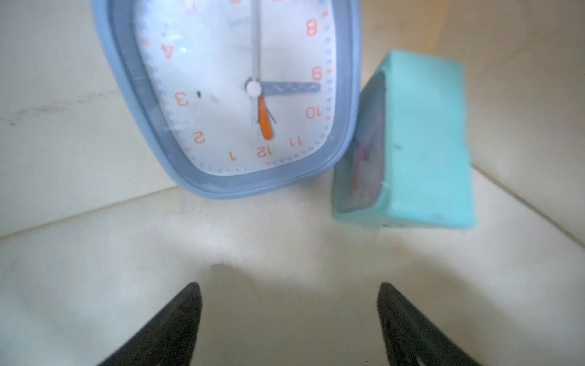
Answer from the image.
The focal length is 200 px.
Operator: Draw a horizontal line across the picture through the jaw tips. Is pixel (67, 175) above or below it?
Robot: Pixel (67, 175) appears above the jaw tips in the picture.
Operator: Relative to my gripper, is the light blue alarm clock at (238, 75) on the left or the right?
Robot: Left, as far as I can tell.
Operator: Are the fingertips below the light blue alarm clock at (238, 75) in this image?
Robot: Yes.
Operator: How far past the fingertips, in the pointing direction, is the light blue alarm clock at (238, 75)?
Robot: Around 3.4cm to go.
